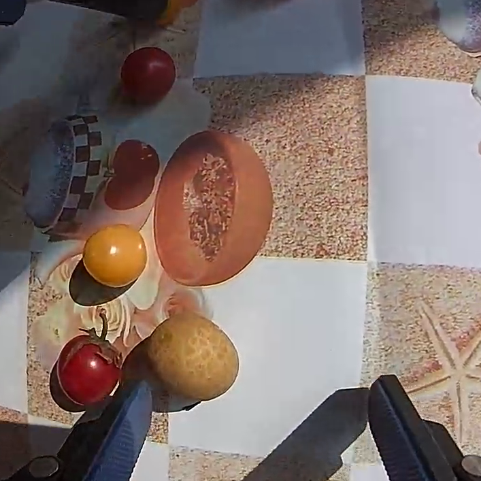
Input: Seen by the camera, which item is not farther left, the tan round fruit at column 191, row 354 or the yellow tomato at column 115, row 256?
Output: the tan round fruit
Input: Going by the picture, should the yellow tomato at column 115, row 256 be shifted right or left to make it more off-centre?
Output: left
